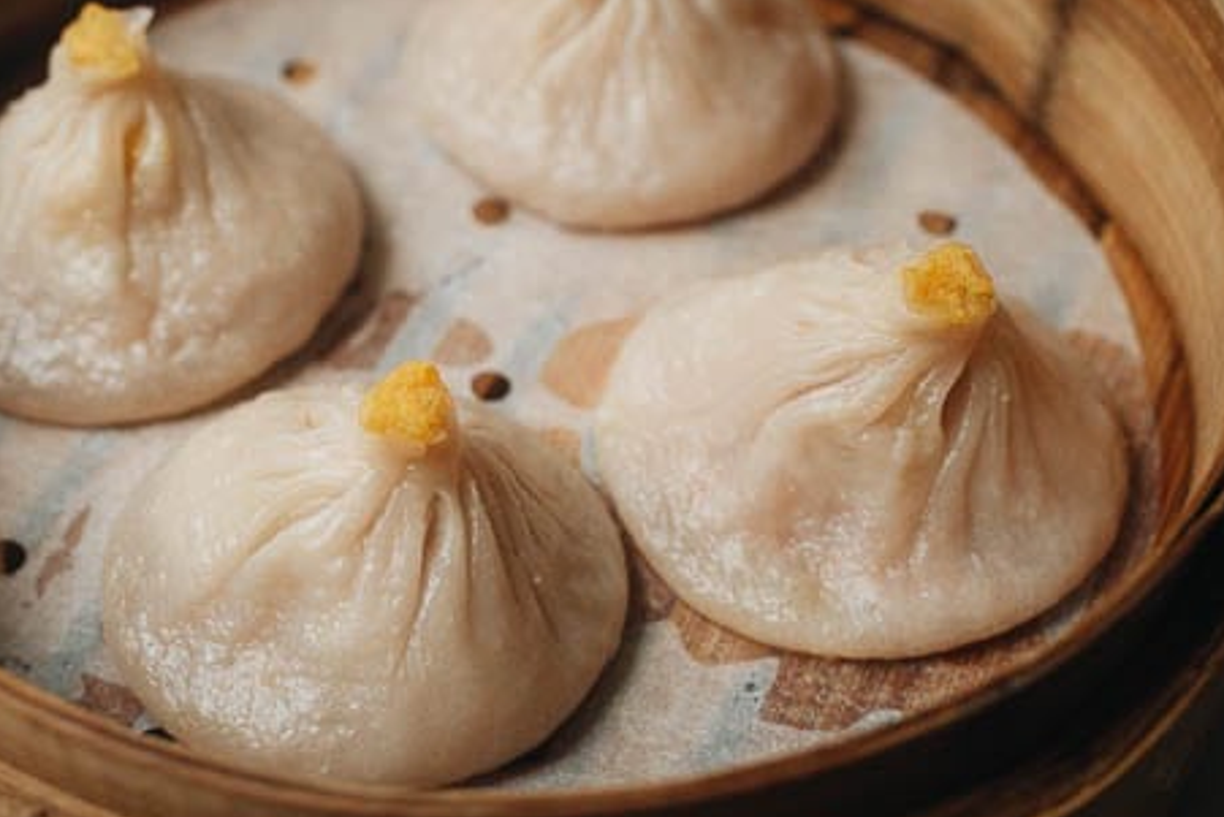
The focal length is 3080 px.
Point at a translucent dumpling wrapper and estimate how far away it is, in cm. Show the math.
Pixel: (365, 584)
Opposite edges: (104, 590), (625, 584)
Apparent span = sqrt((625 - 104)^2 + (590 - 584)^2) = 521 px
Actual span: about 6.2 cm
Depth = focal length * actual span / apparent span = 3080 * 6.2 / 521 = 36.7 cm
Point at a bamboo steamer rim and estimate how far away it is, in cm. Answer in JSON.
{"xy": [468, 807], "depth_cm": 30.7}
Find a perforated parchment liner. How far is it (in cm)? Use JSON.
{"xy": [489, 335], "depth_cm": 41.4}
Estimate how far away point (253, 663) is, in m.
0.36
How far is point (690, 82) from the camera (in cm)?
42.4
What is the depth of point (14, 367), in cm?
40.5
